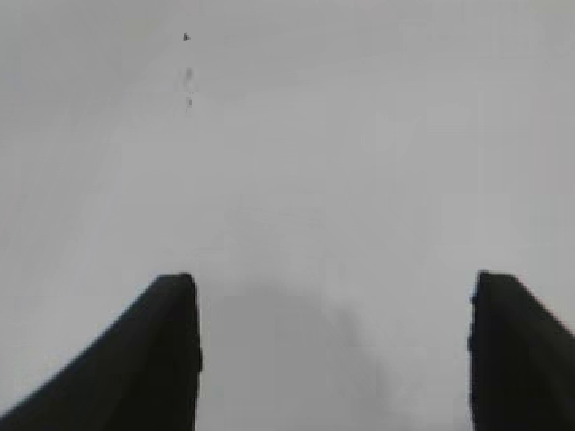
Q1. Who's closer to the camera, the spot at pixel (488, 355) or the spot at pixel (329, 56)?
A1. the spot at pixel (488, 355)

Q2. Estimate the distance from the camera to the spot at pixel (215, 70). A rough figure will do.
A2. 26 cm

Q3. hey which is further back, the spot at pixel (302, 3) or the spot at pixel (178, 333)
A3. the spot at pixel (302, 3)

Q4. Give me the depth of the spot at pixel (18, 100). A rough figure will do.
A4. 27 cm

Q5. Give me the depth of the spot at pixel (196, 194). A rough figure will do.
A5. 26 cm

